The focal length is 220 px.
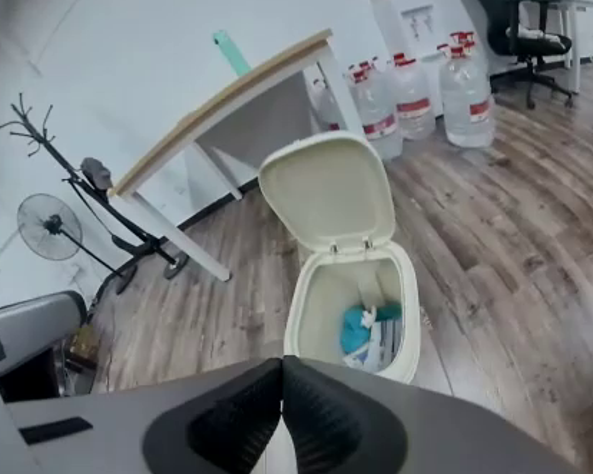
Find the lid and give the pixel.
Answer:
(330, 196)

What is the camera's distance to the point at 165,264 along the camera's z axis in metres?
1.980

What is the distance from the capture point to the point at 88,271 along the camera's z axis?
237.6 centimetres

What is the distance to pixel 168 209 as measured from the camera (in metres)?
2.129

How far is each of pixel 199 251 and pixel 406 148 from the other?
150.8 cm

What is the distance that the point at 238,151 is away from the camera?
184.5 centimetres

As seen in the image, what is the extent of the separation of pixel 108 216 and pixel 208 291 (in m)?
1.848

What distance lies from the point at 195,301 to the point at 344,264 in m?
1.235

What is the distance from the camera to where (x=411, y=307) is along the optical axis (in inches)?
13.27

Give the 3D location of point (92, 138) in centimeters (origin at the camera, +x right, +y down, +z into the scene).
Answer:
(-194.0, -101.0, 152.8)

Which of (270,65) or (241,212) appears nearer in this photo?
(270,65)

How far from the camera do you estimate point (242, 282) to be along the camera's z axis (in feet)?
4.103

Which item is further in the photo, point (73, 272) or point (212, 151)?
point (73, 272)

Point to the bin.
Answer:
[357,298]

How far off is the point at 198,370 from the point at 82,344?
7.571 ft

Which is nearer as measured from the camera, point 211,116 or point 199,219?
point 211,116

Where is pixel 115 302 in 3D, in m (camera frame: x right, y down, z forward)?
(-2.174, 0.767, 2.058)

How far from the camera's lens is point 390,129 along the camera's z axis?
1.271 m

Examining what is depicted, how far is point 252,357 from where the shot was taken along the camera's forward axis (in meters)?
0.884
